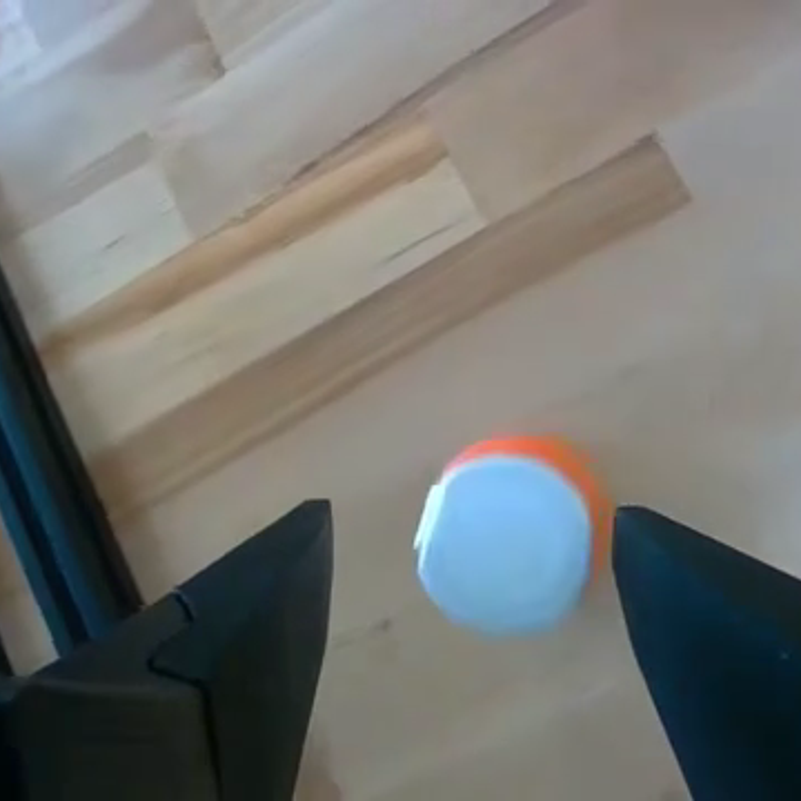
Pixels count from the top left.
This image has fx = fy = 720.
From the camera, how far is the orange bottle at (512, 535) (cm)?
10.8 cm

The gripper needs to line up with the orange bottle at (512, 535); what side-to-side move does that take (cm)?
right 0.5 cm

